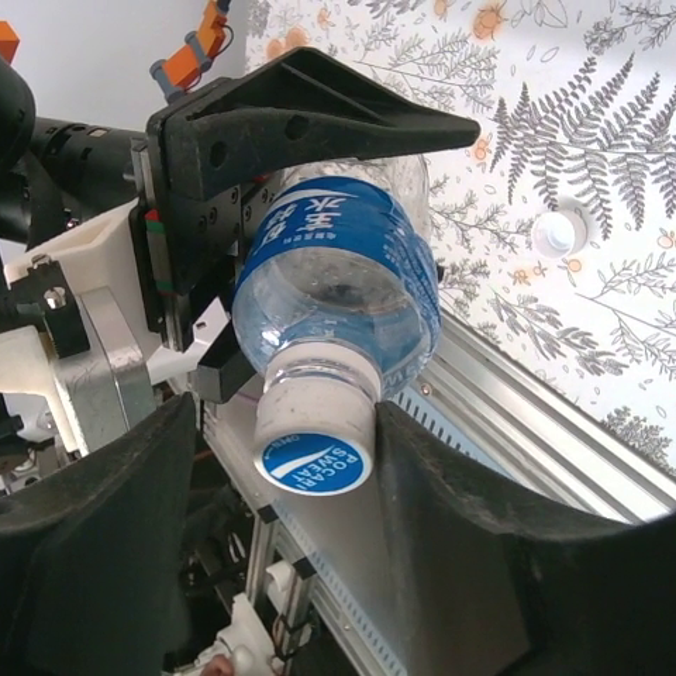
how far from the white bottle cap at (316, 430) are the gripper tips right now 2.5 cm from the fingertips.
